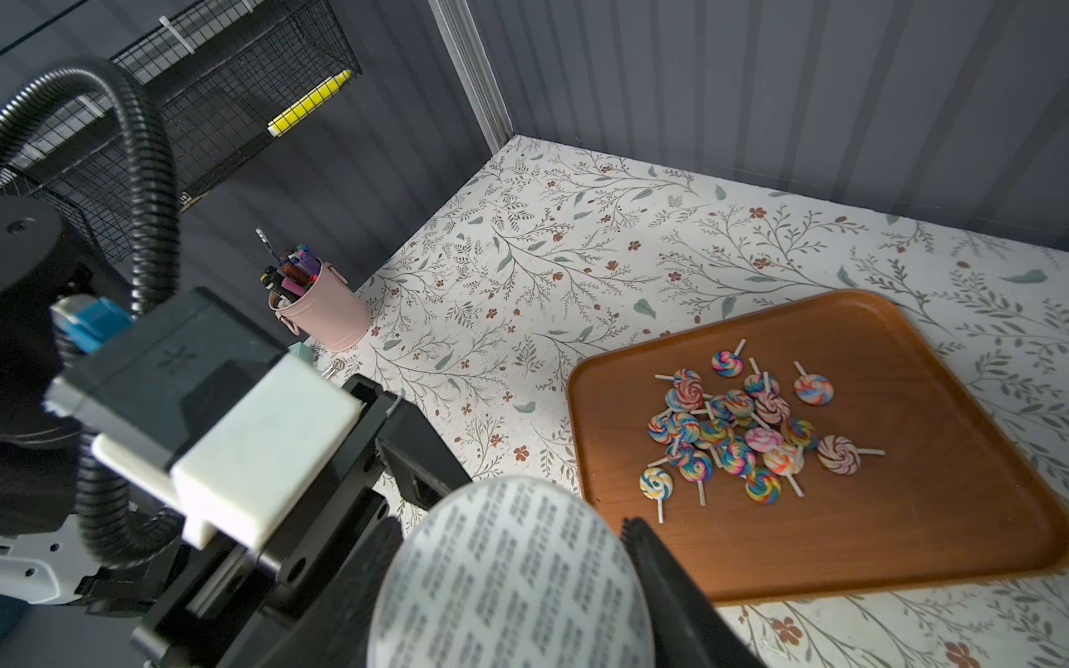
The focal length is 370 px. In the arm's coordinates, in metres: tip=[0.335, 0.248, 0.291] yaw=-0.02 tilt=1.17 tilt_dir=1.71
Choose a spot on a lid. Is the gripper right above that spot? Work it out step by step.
Lid: pixel (515, 578)
Going straight down, the gripper lands at: (520, 541)
Error right in the picture: about 0.009 m
Error up in the picture: about -0.011 m
Picture right, in the arm's axes = (cos(yaw), sin(yaw)) = (cos(-0.02), sin(-0.02)) = (1.000, -0.020)
Picture up, in the arm's axes = (-sin(yaw), cos(yaw)) = (0.020, 1.000)
Move = error right * picture right + error up * picture up = 0.009 * (1.000, -0.020) + (-0.011) * (0.020, 1.000) = (0.009, -0.011) m
New position = tip + move = (0.335, 0.248) + (0.009, -0.011) = (0.344, 0.237) m
Distance to move = sqrt(0.009^2 + (-0.011)^2) = 0.014 m
Lined up (within 0.02 m)? 0.014 < 0.02, so yes
